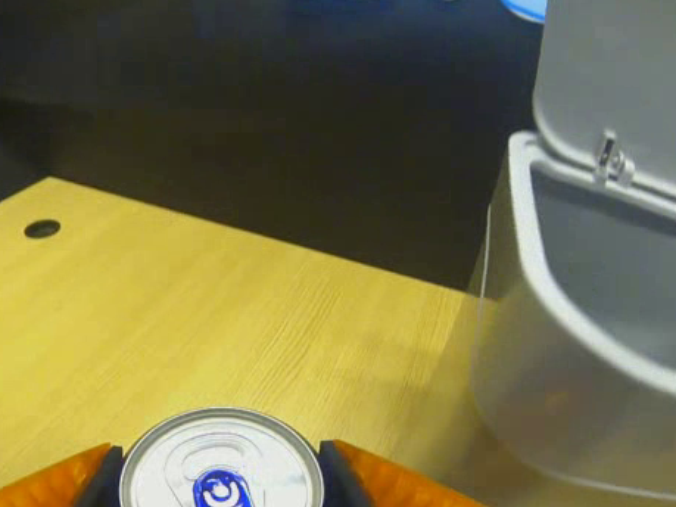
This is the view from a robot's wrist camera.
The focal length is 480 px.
Prompt: Can you tell me whether the desk at (37, 342) or the can at (221, 492) is closer to the camera?
Response: The can

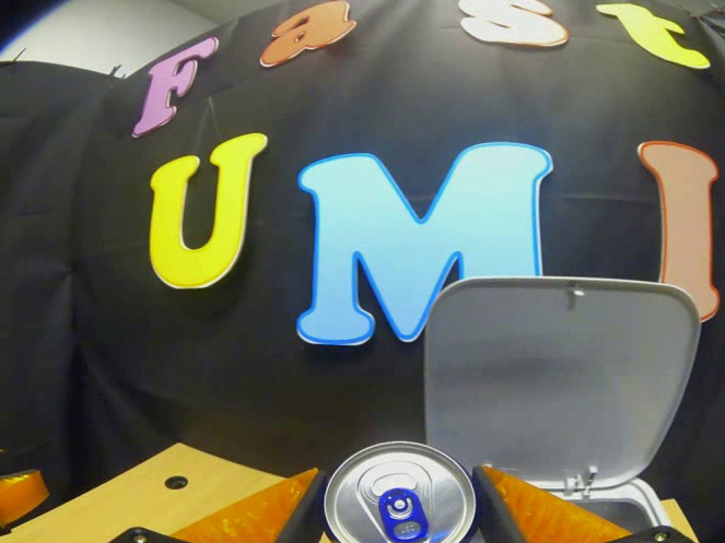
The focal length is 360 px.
Prompt: Can you tell me whether the table at (132, 511) or the pop can at (400, 504) is closer to the camera?
Response: The pop can

